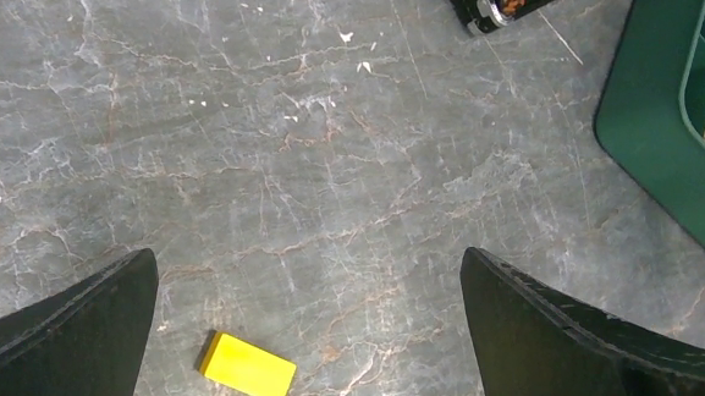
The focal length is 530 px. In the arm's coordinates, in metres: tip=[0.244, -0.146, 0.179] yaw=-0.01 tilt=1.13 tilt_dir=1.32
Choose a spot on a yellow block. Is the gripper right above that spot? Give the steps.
Yellow block: pixel (240, 366)
Going straight down, the gripper lands at: (177, 280)
Error right in the picture ≈ 0.034 m
Error up in the picture ≈ -0.048 m
Picture right, in the arm's axes = (cos(yaw), sin(yaw)) = (cos(-0.01), sin(-0.01)) = (1.000, -0.010)
Picture up, in the arm's axes = (-sin(yaw), cos(yaw)) = (0.010, 1.000)
Move = error right × picture right + error up × picture up = 0.034 × (1.000, -0.010) + (-0.048) × (0.010, 1.000) = (0.034, -0.048) m
Target = tip + move = (0.244, -0.146) + (0.034, -0.048) = (0.278, -0.194) m
Length of the move = √(0.034² + (-0.048)²) = 0.059 m
Lined up (within 0.02 m)? 0.059 ≥ 0.02, so no
